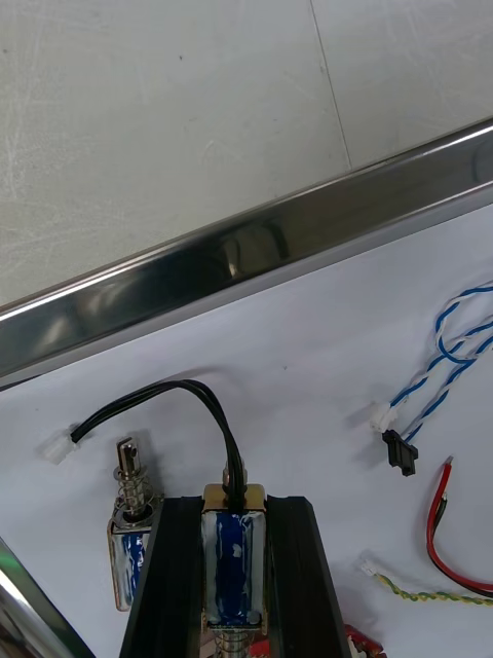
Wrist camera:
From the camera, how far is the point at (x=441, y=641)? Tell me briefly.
The depth is 6.7 inches.
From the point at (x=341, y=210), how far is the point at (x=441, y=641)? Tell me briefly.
Estimated: 7.7 inches.
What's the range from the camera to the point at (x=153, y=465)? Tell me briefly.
The camera is 4.8 inches from the point at (x=153, y=465).
